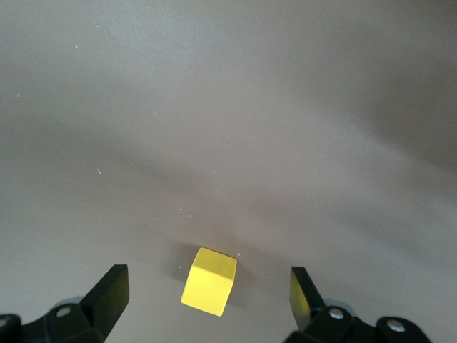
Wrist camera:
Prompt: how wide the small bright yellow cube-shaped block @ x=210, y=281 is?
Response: Maybe 4.8 cm.

